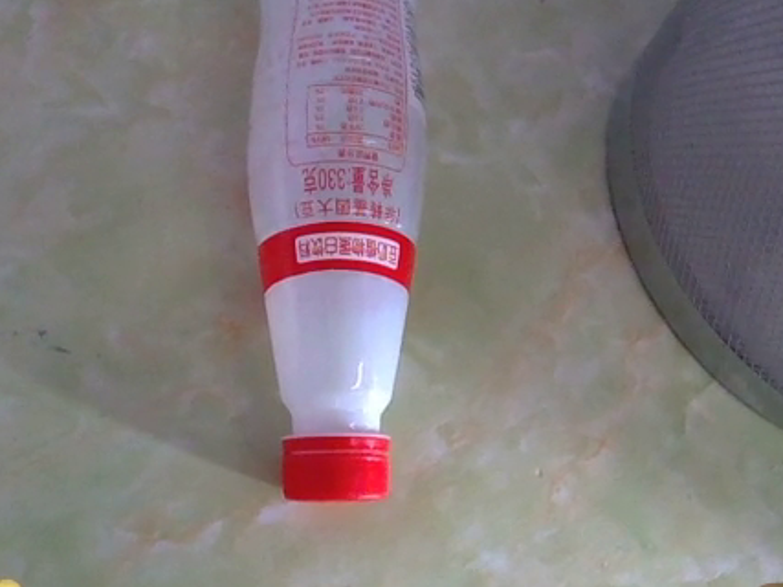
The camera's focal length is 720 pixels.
Actual length of the red cap located at (343, 466), please. In m, please.
0.030 meters

Tell me how wide the red cap located at (343, 466) is. In m, please.
0.018 meters

For the log: distance between the labelled bottle located at (338, 118) and the red cap located at (343, 466)? In m, please.
0.096 meters

what is distance of the labelled bottle located at (338, 118) to the camera
In m, please.
0.201 meters

please estimate depth for the red cap located at (343, 466)
In m, please.
0.195 meters

